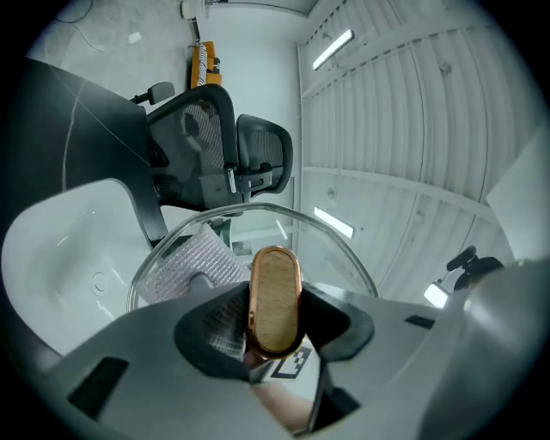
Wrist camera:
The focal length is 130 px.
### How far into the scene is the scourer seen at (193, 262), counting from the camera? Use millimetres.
Roughly 135mm

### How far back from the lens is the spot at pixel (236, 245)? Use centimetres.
Roughly 398.9cm

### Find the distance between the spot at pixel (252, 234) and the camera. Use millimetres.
Roughly 3856mm

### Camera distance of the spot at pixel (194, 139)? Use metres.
Roughly 0.305m

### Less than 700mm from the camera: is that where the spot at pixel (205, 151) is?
Yes

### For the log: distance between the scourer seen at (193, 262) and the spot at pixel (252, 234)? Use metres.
Roughly 3.789m

